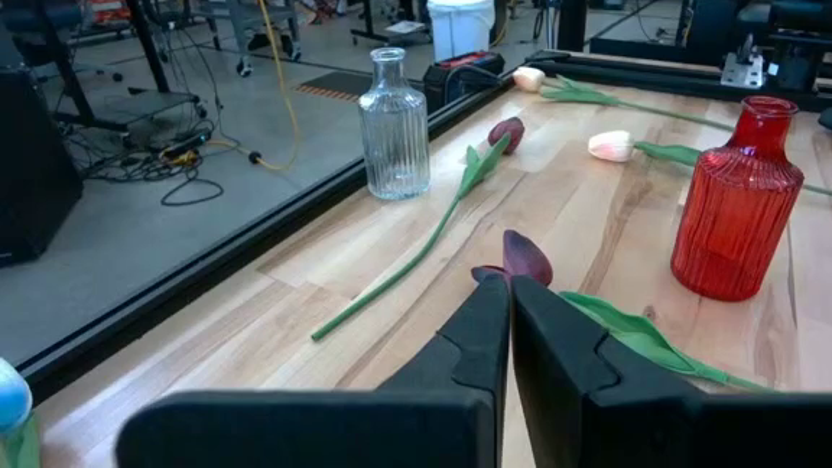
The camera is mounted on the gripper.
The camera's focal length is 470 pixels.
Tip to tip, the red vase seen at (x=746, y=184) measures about 0.13 m.
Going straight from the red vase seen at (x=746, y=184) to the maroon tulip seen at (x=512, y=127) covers 0.27 m.
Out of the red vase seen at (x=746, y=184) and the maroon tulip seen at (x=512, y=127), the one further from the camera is the maroon tulip.
